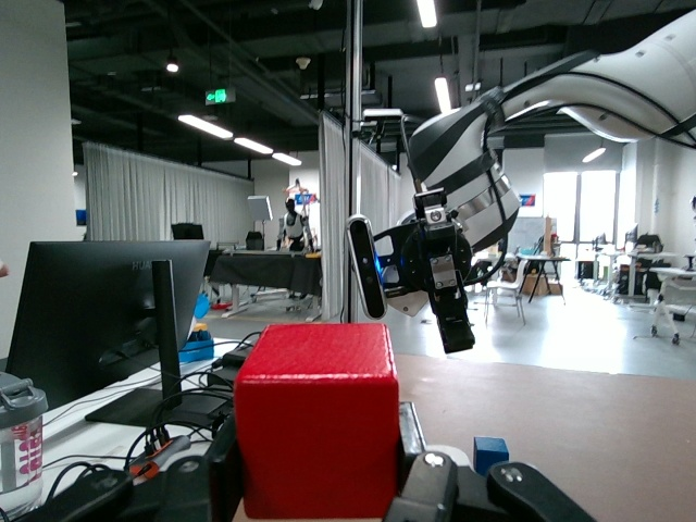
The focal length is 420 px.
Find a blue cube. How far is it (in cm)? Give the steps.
Pixel: (491, 454)
Edges: (473, 456), (509, 456)
Apparent span = 509 - 473 = 36 px
True span ≈ 5.3 cm
Depth = focal length * true span / apparent span = 420 * 5.3 / 36 = 61.8 cm
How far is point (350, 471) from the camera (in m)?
0.128
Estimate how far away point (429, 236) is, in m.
0.388
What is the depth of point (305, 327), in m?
0.163
